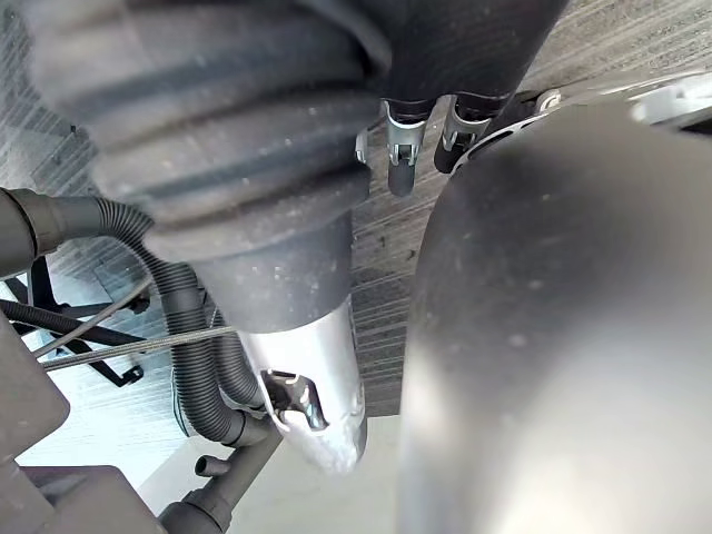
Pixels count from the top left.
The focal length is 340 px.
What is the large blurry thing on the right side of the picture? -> It is a smooth, rounded, dark grey part with a shiny lighter area, very close to the camera.
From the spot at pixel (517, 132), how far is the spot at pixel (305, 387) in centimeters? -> About 8.6 centimeters
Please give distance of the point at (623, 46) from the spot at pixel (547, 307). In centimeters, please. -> About 59.8 centimeters
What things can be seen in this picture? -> In view are a dark ribbed sleeve with a shiny metal tip, grey corrugated hoses and pipes, thin braided cables, a large smooth grey rounded part, and a grey streaked surface.
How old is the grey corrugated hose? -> The photo can't show how old the hose is.
